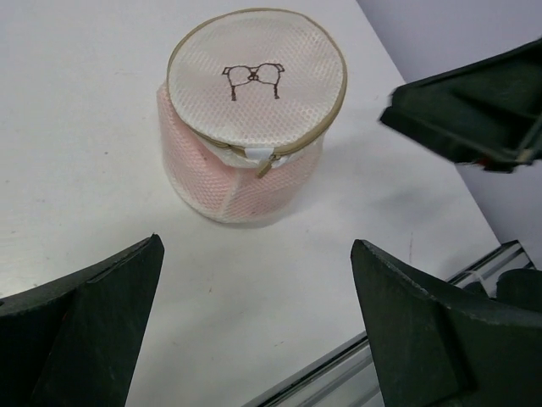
<question>Tell me whether the jaws would still fall short of the laundry bag at 251,97 once pushed 12 centimetres along their axis.</question>
<answer>yes</answer>
<question>hmm, the laundry bag at 251,97... left of my hand or right? Answer in a sentence.</question>
<answer>In the photo, the laundry bag at 251,97 is found to the left of the gripper.</answer>
